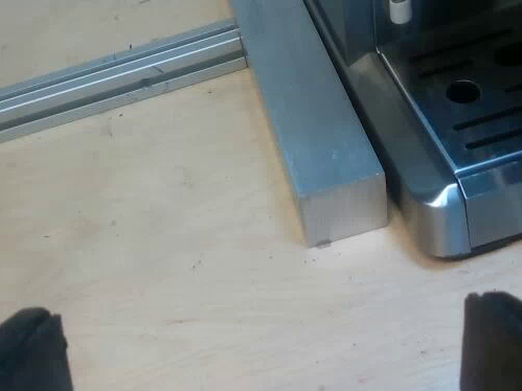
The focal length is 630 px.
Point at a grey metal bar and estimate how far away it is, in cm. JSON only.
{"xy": [317, 132], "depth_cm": 38.0}
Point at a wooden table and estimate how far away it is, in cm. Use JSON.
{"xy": [160, 278], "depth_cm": 39.4}
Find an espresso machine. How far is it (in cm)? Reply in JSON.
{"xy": [484, 142], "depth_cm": 34.2}
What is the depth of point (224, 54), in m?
0.496
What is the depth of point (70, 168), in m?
0.473
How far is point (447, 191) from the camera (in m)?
0.329
